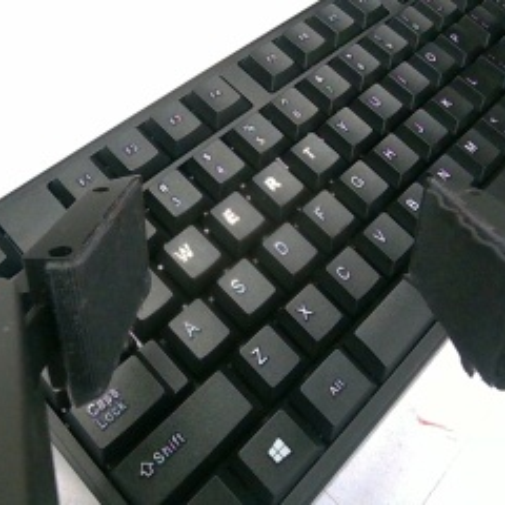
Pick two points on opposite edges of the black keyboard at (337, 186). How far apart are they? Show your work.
True size: about 12.8 cm
Opposite edges: (249, 46), (439, 347)
Size in pixels = sqrt((439 - 249)^2 + (347 - 46)^2) = 356 px
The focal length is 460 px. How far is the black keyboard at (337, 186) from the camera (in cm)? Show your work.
Depth = focal length * true size / size in pixels = 460 * 12.8 / 356 = 16.5 cm
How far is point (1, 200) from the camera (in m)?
0.141
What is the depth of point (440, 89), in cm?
18.7
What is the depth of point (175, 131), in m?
0.155
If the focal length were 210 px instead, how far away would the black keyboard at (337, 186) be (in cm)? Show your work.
Depth = focal length * true size / size in pixels = 210 * 12.8 / 356 = 7.6 cm
